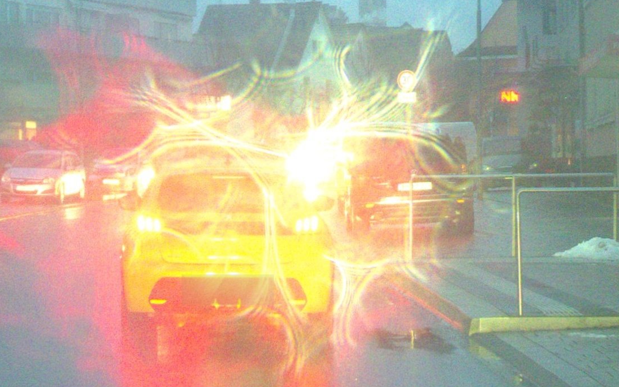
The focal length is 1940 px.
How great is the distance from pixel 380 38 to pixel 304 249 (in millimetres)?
43852

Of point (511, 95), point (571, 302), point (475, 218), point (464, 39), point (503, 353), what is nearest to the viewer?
point (503, 353)

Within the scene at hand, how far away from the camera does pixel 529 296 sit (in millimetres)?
15716

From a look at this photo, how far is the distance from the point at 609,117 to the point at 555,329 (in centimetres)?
3303

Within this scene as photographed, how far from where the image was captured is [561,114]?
223 ft

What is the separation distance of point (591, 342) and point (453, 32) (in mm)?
43617

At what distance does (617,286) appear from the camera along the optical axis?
19.6m

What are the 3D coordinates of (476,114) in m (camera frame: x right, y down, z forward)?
(5.03, -2.38, 58.22)

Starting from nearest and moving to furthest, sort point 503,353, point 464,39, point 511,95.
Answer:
point 503,353
point 464,39
point 511,95

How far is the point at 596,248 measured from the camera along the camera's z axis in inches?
926

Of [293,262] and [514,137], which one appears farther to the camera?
[514,137]

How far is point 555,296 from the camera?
1759 cm

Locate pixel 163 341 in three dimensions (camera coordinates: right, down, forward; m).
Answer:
(-1.11, 1.11, 14.68)

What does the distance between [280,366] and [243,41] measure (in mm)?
57447

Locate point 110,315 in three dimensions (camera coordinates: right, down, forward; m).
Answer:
(-1.50, 0.91, 14.63)

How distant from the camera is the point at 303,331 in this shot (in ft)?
48.3

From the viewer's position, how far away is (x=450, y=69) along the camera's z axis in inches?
2291

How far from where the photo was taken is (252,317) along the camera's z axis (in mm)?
14685

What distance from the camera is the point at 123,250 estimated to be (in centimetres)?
1478

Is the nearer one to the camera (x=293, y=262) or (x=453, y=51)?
(x=293, y=262)

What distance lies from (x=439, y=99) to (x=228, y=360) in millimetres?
44063

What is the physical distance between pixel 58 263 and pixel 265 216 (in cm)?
161
